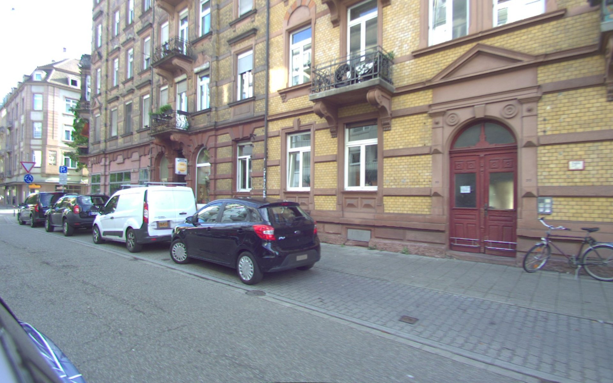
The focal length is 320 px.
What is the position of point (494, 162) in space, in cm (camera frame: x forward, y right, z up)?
(757, 458, 65)

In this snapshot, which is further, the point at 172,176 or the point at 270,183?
the point at 172,176

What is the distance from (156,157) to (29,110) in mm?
35602

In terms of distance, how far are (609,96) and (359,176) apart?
6.16 metres

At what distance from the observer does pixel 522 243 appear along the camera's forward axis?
719 centimetres

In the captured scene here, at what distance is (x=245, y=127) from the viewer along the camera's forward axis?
42.6 ft

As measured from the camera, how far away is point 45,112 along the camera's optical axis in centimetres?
4040

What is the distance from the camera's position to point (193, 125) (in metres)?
15.2

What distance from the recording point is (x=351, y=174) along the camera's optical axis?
1053 centimetres

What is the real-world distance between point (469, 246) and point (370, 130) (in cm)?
535

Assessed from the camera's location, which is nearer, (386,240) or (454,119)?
(454,119)

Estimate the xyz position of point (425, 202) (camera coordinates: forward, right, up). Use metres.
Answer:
(8.31, 3.23, -0.30)

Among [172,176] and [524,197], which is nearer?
[524,197]

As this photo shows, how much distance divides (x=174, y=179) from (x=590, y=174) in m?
16.0

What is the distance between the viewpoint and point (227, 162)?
13.7 meters

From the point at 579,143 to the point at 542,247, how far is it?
217cm

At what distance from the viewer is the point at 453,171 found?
812 cm

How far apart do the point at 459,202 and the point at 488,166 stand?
111 cm

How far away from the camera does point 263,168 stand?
1233 cm

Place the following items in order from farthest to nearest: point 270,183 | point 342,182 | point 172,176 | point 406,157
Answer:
point 172,176, point 270,183, point 342,182, point 406,157

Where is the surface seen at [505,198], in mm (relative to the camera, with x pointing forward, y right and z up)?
(7431, 4752, -190)

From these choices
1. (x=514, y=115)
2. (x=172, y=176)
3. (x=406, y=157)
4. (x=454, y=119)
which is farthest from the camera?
(x=172, y=176)

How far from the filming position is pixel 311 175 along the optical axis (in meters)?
10.7
